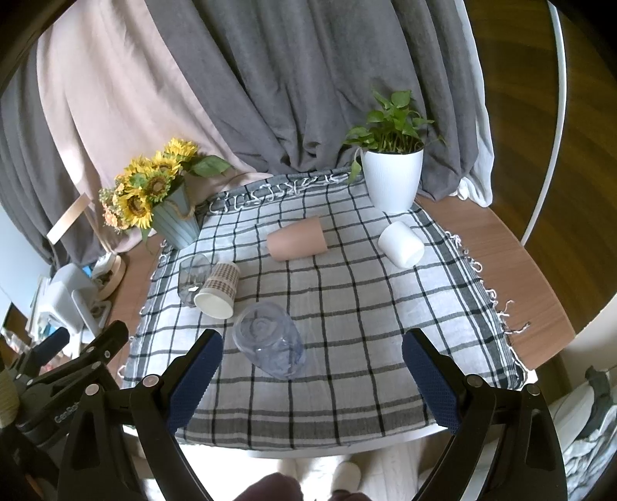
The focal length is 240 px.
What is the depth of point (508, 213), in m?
0.415
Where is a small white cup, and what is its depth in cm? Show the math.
Position in the image: (399, 244)
Opposite edges: (388, 258), (414, 233)
Size in pixels = √((414 - 388)² + (258 - 233)²) = 36 px
True size ≈ 6.1 cm
Distance = focal length · true size / size in pixels = 240 · 6.1 / 36 = 40.7 cm
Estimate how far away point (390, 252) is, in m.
0.399
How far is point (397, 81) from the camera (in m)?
0.382
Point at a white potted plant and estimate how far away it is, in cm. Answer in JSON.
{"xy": [390, 147], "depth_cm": 45.3}
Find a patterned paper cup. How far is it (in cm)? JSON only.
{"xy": [215, 298], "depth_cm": 37.0}
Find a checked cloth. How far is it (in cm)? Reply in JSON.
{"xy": [350, 303], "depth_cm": 38.5}
